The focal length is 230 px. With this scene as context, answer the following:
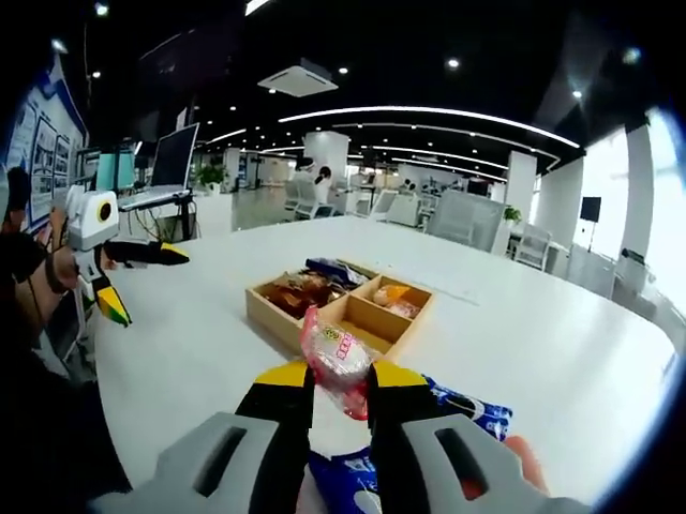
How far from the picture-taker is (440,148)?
479.0 cm

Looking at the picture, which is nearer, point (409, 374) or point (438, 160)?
point (409, 374)

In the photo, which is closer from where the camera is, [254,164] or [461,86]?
[461,86]

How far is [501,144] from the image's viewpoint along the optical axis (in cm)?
377.6

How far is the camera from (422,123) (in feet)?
13.628

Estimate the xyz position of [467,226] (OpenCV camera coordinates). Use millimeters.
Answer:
(734, -201, 1151)

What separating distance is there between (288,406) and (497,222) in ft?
4.310

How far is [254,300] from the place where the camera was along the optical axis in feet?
0.911

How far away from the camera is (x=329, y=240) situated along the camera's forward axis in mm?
726

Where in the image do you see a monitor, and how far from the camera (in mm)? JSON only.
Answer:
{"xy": [172, 159], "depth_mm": 611}

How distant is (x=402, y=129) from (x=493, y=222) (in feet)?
15.288

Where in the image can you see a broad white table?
(568, 343)

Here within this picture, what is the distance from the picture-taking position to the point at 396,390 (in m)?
0.077

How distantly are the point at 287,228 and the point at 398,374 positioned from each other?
2.560 ft

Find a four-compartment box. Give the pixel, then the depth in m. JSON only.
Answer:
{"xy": [364, 321], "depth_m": 0.299}

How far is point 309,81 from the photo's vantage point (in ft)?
8.269

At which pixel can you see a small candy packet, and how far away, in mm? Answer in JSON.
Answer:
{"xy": [337, 359], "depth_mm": 101}

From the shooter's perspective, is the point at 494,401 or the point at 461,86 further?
the point at 461,86

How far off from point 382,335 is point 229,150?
6.074m

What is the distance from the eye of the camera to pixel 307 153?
15.777 feet

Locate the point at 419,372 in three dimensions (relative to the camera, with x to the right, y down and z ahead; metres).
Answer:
(0.094, 0.133, 0.235)
